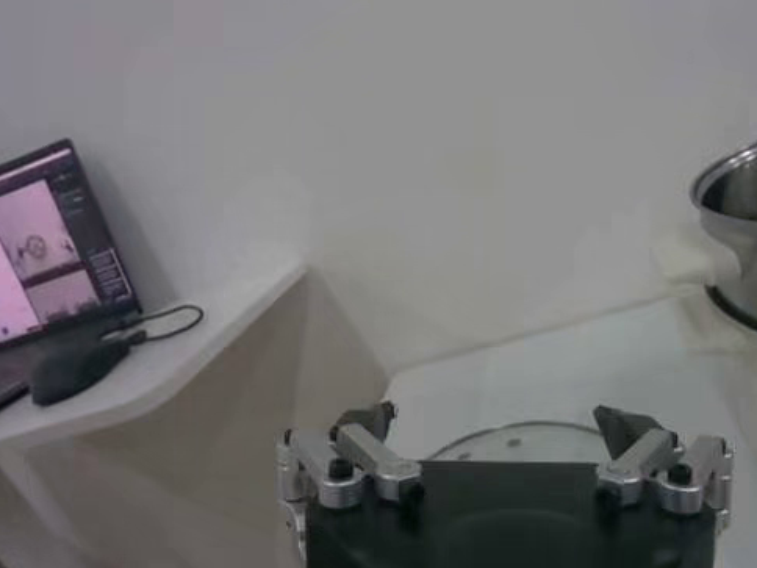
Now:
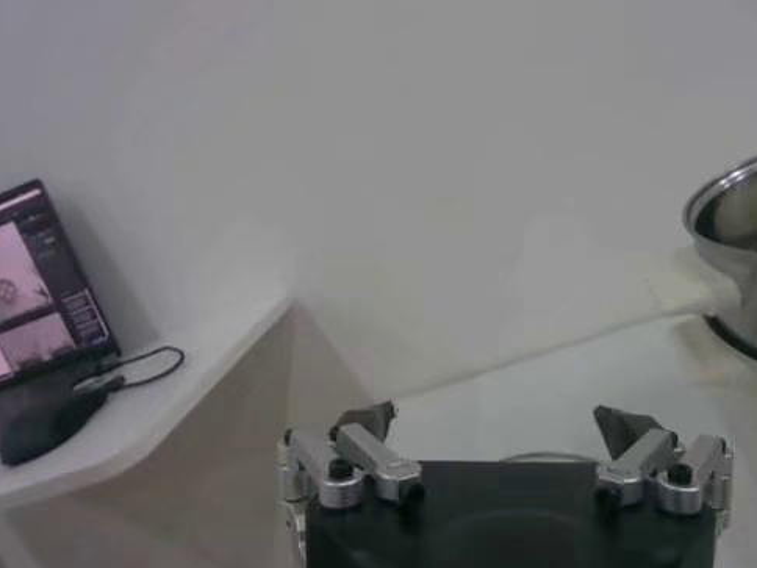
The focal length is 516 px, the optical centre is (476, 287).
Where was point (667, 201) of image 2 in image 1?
[680, 182]
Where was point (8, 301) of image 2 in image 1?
[38, 256]
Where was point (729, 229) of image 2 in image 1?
[738, 206]
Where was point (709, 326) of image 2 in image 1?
[710, 298]
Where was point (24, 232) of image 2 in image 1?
[54, 190]
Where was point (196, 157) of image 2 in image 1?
[219, 122]
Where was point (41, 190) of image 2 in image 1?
[71, 149]
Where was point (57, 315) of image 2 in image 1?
[83, 272]
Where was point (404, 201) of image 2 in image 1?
[420, 173]
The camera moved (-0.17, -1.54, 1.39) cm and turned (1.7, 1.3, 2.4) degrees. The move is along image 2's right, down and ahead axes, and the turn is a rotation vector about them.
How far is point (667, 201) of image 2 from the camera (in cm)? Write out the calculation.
In image 1: (680, 182)
Lens distortion: small
Corrected for the turn = (680, 182) rotated by (-1.7, -1.3, -2.4) degrees = (661, 191)
Parallax in y = 191 - 201 = -10 px
Pixels from centre = 191 - 287 = -96 px
Depth = (focal length * move down - pixels from centre * move ahead) / parallax = (516 * (-1.54) - (-96) * 1.39) / (-10) = (-794.64 - (-133.44)) / (-10) = -661.2 / (-10) = 66.1 cm
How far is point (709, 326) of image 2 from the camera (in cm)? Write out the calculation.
In image 1: (710, 298)
Lens distortion: small
Corrected for the turn = (710, 298) rotated by (-1.7, -1.3, -2.4) degrees = (697, 304)
Parallax in y = 304 - 326 = -22 px
Pixels from centre = 304 - 287 = 17 px
Depth = (focal length * move down - pixels from centre * move ahead) / parallax = (516 * (-1.54) - 17 * 1.39) / (-22) = (-794.64 - 23.63) / (-22) = -818.27 / (-22) = 37.2 cm
